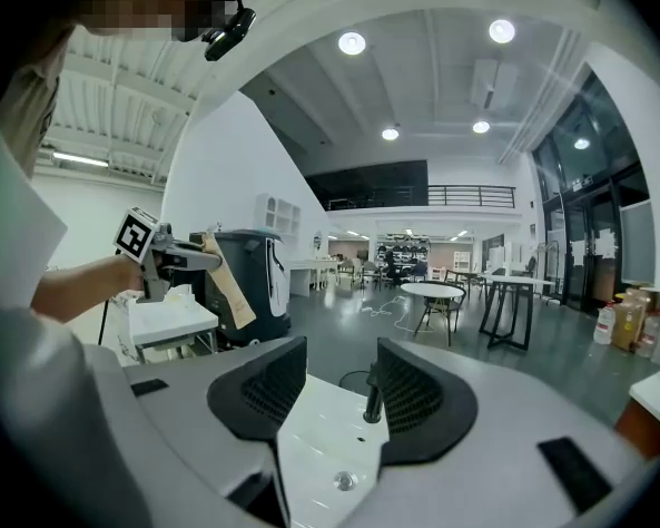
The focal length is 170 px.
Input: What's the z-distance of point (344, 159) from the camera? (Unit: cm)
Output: Somewhere near 674.8 centimeters.
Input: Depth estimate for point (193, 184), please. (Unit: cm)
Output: Its depth is about 173.8 centimeters.
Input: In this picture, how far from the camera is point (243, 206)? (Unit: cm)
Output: The camera is 258.4 centimeters from point (243, 206).
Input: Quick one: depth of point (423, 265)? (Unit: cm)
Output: The camera is 529.0 centimeters from point (423, 265).
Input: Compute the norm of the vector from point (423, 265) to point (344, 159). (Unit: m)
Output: Estimated: 5.608 meters.
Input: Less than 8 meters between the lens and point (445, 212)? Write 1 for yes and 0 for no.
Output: 1
